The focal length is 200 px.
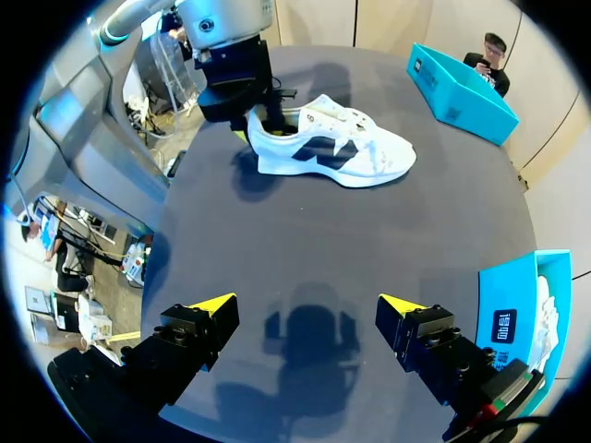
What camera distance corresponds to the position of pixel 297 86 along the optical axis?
45.2 centimetres

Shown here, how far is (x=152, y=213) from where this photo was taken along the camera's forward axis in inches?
22.96

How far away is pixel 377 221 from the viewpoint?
0.30m

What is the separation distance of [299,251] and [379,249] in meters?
0.12

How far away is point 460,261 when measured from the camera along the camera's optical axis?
26.5cm

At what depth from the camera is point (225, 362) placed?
230 mm

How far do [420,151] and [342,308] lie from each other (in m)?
0.35

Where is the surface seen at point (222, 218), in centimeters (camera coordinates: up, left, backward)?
(1.5, 15.0, -31.5)

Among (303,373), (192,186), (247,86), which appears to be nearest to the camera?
(247,86)

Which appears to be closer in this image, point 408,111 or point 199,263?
point 199,263

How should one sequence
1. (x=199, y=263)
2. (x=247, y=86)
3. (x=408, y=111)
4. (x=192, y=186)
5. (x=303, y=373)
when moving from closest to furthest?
(x=247, y=86)
(x=303, y=373)
(x=199, y=263)
(x=192, y=186)
(x=408, y=111)

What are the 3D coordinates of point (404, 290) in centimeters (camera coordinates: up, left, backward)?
(-9.6, -14.5, -25.8)

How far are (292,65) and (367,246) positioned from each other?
2.183 ft

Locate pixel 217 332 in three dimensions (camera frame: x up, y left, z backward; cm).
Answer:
(-5.4, 4.6, -8.1)

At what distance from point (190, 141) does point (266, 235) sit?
1780 mm

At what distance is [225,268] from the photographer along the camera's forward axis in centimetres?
28.4

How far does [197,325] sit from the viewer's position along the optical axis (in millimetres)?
65

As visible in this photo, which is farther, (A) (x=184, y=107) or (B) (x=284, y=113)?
(A) (x=184, y=107)

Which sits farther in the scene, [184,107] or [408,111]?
[184,107]

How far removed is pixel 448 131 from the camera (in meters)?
0.38

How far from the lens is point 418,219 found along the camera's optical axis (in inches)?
11.67

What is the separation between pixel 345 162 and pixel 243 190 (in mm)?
184

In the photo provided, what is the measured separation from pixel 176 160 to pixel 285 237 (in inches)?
41.25
